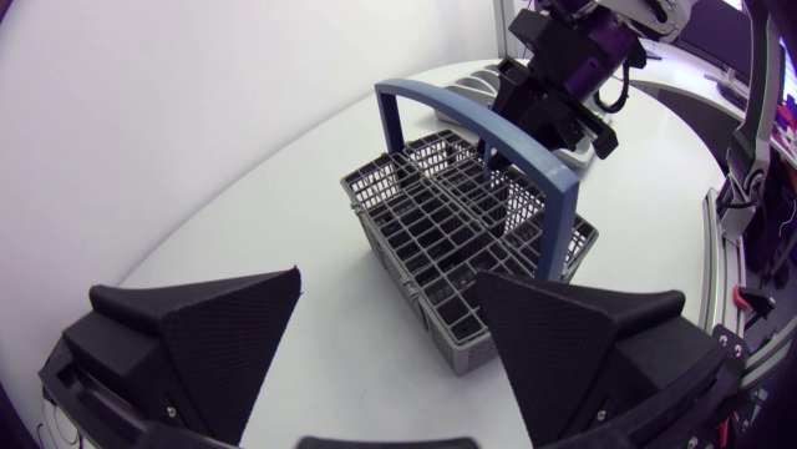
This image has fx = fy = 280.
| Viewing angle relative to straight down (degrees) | 43 |
